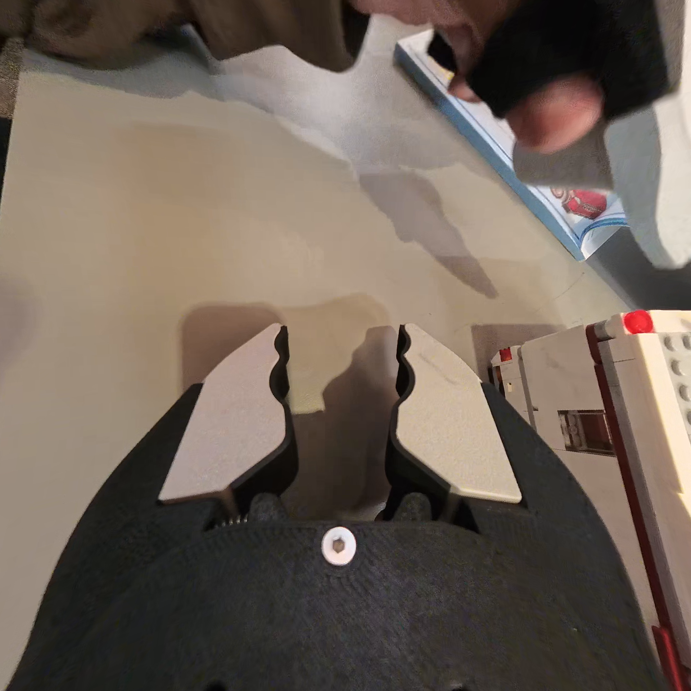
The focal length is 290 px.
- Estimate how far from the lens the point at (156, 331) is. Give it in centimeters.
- Around 13.8 centimeters.
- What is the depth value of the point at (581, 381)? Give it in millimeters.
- Around 112 millimeters.
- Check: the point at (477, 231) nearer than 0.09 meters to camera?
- Nope.
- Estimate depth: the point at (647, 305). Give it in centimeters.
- Around 19.7 centimeters.
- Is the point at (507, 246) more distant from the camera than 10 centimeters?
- Yep.
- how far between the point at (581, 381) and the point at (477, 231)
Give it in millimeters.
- Around 114 millimeters.
